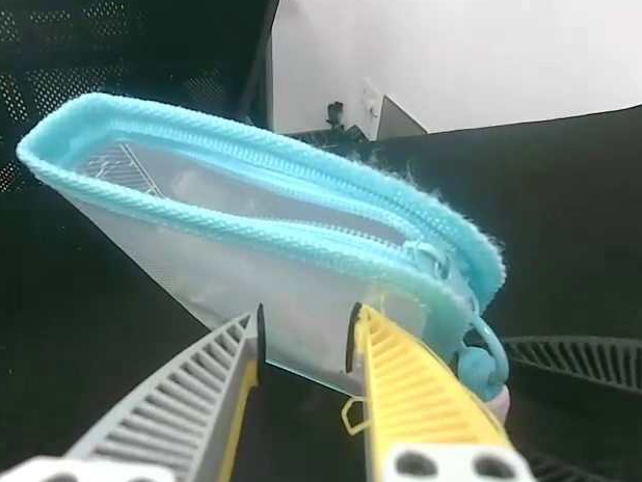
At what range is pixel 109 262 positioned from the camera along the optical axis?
40.2cm

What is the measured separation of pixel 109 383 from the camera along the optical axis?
308 mm

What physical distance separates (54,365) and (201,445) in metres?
0.28

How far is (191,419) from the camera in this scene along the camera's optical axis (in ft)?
0.32

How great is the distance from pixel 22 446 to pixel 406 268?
0.888 ft

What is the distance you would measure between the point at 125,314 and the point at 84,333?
30 mm

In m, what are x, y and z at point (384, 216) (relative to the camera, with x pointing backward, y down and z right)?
(-0.130, -0.007, 0.017)

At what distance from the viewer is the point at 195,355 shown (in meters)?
0.12

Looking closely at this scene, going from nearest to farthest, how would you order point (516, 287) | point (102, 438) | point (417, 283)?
point (102, 438), point (417, 283), point (516, 287)

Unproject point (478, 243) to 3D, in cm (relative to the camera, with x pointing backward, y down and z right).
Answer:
(-13.2, 0.1, 4.3)

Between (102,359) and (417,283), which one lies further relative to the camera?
(102,359)

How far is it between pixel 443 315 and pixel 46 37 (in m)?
0.38

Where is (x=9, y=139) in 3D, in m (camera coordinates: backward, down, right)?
(-0.396, -0.086, -0.264)

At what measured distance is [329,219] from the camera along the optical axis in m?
0.14

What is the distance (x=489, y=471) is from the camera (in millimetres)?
82

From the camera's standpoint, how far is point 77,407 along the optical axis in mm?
294

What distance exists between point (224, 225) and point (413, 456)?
0.07 m

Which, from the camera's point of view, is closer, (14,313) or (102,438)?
(102,438)

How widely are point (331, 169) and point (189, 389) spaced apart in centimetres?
6.7

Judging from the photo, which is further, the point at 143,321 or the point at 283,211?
the point at 143,321

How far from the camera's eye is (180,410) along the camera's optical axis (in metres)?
0.10

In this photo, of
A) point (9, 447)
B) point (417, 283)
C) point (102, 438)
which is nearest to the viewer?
point (102, 438)

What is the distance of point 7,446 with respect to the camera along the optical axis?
27.3 centimetres
